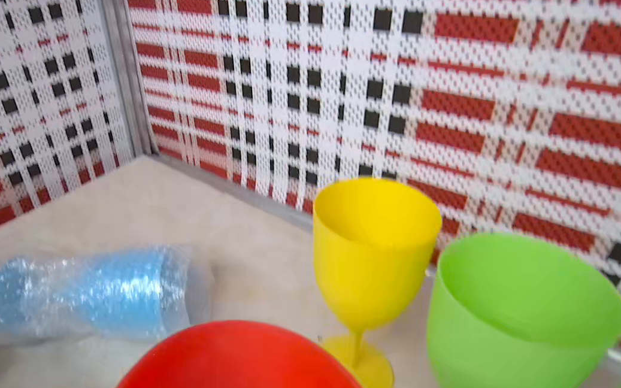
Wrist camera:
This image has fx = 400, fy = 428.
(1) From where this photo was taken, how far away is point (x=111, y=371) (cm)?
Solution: About 34.9cm from the camera.
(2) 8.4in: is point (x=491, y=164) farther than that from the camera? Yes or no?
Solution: yes
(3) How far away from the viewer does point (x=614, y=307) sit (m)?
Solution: It's roughly 0.235m from the lens.
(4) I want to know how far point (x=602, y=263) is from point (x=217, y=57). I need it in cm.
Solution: approx 50.1cm
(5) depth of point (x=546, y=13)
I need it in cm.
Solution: Somewhere near 38.9cm.
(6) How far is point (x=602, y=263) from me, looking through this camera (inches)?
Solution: Its depth is about 17.8in.
